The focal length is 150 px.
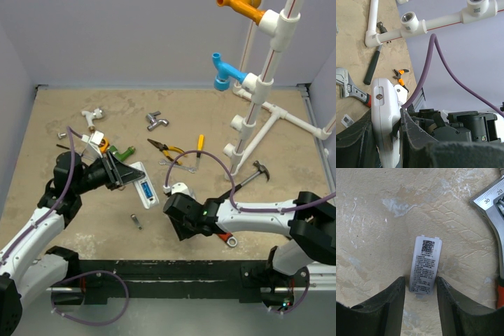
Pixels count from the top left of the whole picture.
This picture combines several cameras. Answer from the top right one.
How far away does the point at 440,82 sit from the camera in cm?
84.0

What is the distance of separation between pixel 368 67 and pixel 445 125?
0.955ft

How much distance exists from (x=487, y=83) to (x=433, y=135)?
0.640m

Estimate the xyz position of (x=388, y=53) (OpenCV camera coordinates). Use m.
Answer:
(-0.121, -0.117, 0.564)

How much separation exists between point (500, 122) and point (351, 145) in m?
0.336

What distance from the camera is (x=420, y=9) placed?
0.739m

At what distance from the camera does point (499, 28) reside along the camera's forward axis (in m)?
0.691

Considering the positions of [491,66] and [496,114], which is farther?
[491,66]

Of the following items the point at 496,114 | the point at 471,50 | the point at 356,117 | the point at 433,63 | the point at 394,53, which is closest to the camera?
the point at 496,114

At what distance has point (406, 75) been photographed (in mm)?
695

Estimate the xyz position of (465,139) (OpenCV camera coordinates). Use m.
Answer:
(0.066, 0.080, 0.229)

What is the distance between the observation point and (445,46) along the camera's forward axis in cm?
77.0

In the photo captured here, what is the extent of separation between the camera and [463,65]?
777mm

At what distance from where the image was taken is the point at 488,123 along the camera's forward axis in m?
0.320

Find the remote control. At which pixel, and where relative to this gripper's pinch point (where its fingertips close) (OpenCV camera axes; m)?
[383, 101], offset (0.004, -0.013, -0.039)

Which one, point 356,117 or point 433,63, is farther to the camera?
point 433,63

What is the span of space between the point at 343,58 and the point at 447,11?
1.804 feet

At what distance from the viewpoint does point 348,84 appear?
32.8 cm
